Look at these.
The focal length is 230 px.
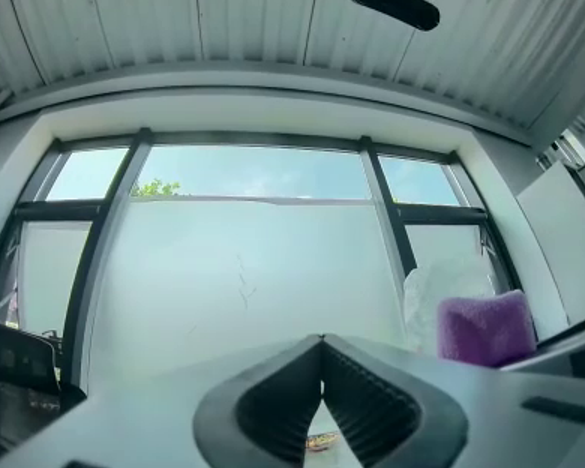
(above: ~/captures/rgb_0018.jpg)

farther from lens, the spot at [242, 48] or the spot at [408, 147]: the spot at [408, 147]
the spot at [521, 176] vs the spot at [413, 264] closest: the spot at [413, 264]
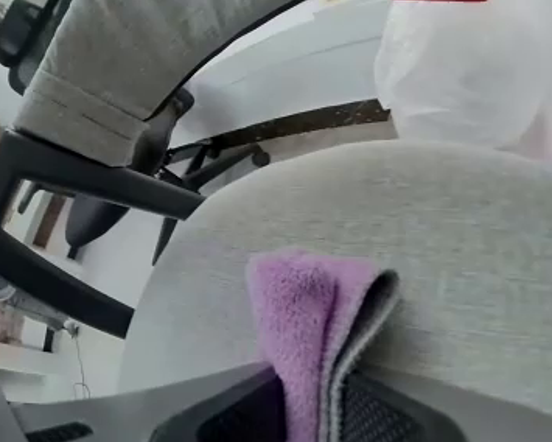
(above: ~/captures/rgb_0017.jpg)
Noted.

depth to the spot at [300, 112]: 0.86 meters
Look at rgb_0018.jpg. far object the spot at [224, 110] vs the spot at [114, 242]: the spot at [224, 110]
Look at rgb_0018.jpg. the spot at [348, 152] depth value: 1.62 meters
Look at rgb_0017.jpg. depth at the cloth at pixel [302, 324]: 0.09 meters
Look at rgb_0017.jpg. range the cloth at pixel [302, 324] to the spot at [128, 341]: 0.22 meters
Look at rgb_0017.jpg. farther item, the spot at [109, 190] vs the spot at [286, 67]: the spot at [286, 67]
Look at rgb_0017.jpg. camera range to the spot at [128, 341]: 0.21 meters
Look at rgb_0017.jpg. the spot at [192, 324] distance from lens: 0.17 meters
